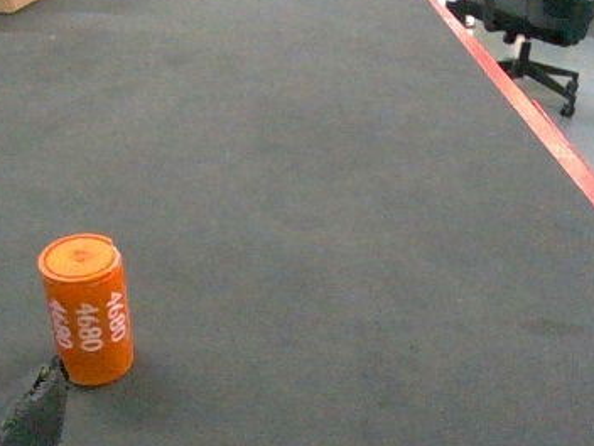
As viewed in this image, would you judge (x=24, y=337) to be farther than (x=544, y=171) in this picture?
No

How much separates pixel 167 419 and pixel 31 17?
38.07 inches

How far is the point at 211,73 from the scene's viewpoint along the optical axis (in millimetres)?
919

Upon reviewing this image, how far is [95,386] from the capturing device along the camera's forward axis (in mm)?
394

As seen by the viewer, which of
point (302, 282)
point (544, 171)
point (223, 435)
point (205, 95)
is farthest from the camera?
point (205, 95)

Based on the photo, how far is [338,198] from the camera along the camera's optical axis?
62.6 cm

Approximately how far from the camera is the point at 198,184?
2.068 ft

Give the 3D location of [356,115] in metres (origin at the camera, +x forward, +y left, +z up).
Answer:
(0.812, -0.070, 0.127)

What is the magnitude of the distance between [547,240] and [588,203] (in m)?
0.10

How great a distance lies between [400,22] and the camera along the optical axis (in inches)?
46.96

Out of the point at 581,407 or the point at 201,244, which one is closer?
the point at 581,407

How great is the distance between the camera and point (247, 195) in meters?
0.62

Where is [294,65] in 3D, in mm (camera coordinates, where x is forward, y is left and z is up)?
(971, 5, 225)

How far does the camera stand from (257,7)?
126.0 centimetres

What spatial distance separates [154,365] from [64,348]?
0.06 m

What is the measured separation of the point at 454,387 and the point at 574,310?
0.436ft

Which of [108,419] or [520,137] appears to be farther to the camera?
[520,137]

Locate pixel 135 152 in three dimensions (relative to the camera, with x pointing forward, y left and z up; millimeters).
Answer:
(690, 166, 72)

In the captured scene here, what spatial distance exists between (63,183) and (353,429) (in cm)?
37.7

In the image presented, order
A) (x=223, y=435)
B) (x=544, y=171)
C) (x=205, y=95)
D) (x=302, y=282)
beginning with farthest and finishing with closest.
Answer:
1. (x=205, y=95)
2. (x=544, y=171)
3. (x=302, y=282)
4. (x=223, y=435)

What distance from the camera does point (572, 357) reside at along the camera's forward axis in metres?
0.45

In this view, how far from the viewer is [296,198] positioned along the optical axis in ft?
2.04

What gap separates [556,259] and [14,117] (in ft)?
1.93
